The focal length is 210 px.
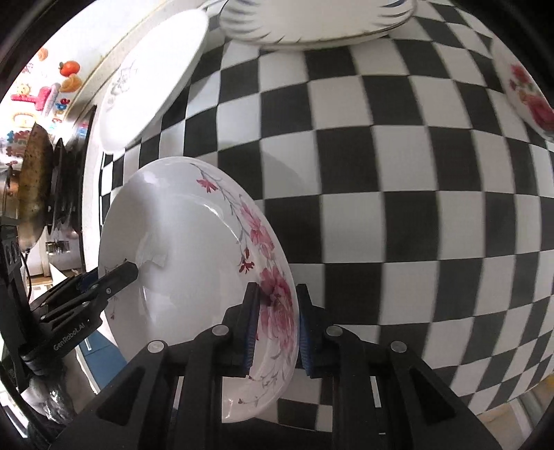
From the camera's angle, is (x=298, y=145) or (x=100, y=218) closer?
(x=298, y=145)

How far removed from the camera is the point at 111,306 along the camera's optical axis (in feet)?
0.449

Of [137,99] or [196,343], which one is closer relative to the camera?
[196,343]

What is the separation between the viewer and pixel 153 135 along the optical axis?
183 mm

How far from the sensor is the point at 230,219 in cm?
11.9

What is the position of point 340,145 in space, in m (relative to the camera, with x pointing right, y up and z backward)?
(0.041, 0.056, -0.121)

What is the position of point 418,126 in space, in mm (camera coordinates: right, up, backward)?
(92, 69, -100)

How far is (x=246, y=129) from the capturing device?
5.65 inches

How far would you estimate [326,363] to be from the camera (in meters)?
0.061

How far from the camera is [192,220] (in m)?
0.130

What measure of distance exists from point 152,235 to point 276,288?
110 millimetres

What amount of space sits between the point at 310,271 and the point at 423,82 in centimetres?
16.0

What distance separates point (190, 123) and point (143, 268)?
134 mm

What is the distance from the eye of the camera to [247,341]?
7.0 cm

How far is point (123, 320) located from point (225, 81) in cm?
22.6

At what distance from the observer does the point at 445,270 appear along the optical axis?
0.332 feet

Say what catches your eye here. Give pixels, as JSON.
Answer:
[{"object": "worn pan", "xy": [33, 187]}]

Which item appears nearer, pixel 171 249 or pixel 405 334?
pixel 405 334
